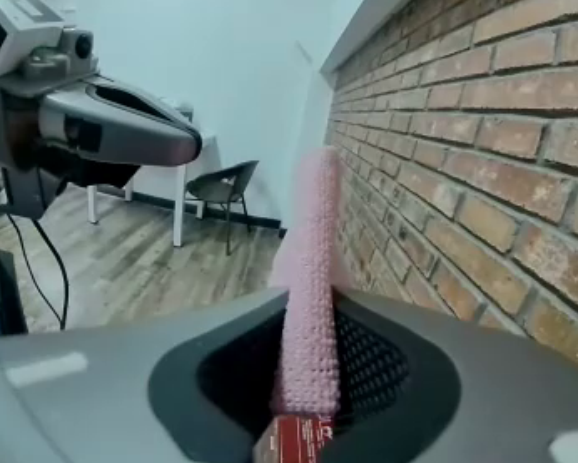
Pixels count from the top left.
Measure the straight-line distance from the surface at x=261, y=248 to the cloth seen at x=316, y=246. (Unit: metres) -> The 3D distance between the surface at x=261, y=248 and the cloth seen at x=316, y=246 comes to 1.993 m.
Compare the cloth seen at x=316, y=246 with the surface at x=144, y=366: which one is closer to the camera? -> Out of the cloth seen at x=316, y=246 and the surface at x=144, y=366, closest to the camera is the surface at x=144, y=366.
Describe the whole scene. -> A pink, knitted-looking item rises in the middle of the view, above a grey surface with a dark, mesh-like recess, and a red printed item is at the bottom edge. A grey and black robotic device is at the upper left, and a brick wall runs along the right. In the background there is a dark chair, white furniture legs and a wood-look floor.
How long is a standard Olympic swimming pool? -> 50 metres
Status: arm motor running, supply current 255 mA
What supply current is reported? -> The reported supply current is 255 mA.
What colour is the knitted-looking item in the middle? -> Light pink
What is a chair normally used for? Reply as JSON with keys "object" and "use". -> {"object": "chair", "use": "sitting on"}
